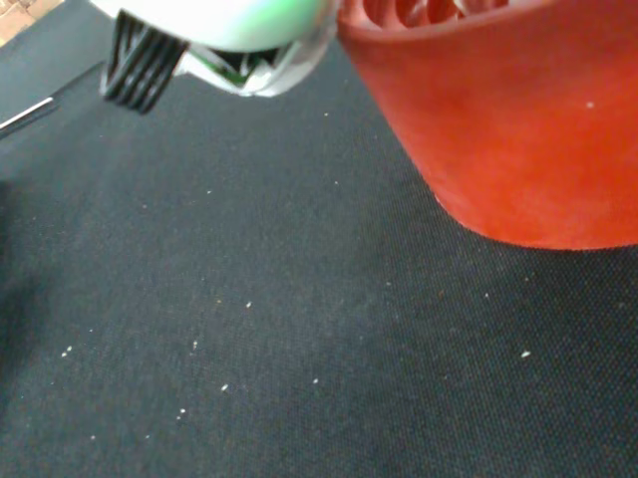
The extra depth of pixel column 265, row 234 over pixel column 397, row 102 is 6.0 cm.
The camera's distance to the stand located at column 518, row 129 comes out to 9.7 cm.
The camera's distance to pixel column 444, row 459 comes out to 10.1 cm.
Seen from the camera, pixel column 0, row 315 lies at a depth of 22.7 cm.
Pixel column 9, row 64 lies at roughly 59.4 cm from the camera.
